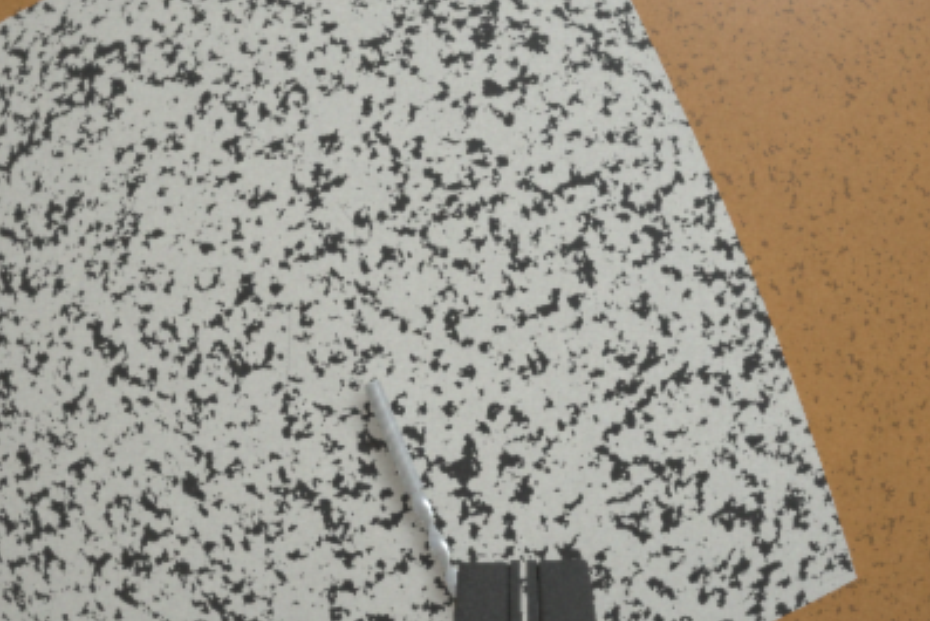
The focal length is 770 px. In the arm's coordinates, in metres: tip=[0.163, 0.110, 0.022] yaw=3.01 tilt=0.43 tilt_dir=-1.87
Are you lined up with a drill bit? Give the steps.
Drill bit: pixel (411, 476)
Going straight down, the gripper lands at: (500, 533)
Error right in the image ~ -0.020 m
Error up in the image ~ 0.014 m
Image right, in the arm's axes = (cos(yaw), sin(yaw)) = (cos(3.01), sin(3.01)) = (-0.991, 0.131)
Image up, in the arm's axes = (-sin(yaw), cos(yaw)) = (-0.131, -0.991)
Move = error right * image right + error up * image up = -0.020 * (-0.991, 0.131) + 0.014 * (-0.131, -0.991) = (0.018, -0.016) m
Goal = tip + move = (0.163, 0.110) + (0.018, -0.016) = (0.181, 0.094) m
Length of the move = sqrt(0.018**2 + (-0.016)**2) = 0.024 m
Lined up (within 0.02 m)? 0.024 >= 0.02, so no
